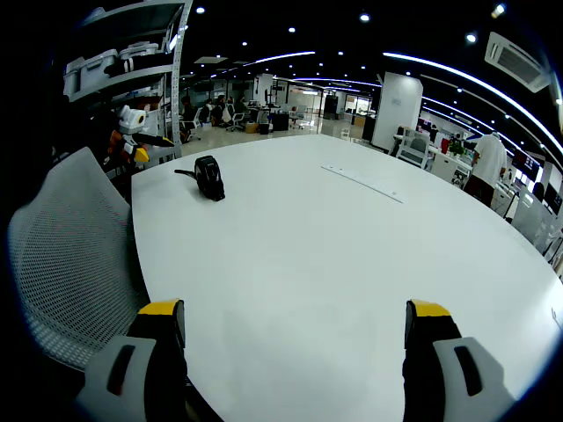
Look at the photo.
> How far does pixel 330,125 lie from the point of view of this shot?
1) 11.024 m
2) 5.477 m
2)
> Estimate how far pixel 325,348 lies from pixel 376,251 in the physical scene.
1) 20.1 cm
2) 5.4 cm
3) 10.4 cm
1)
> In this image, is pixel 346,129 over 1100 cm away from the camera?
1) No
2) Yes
1)
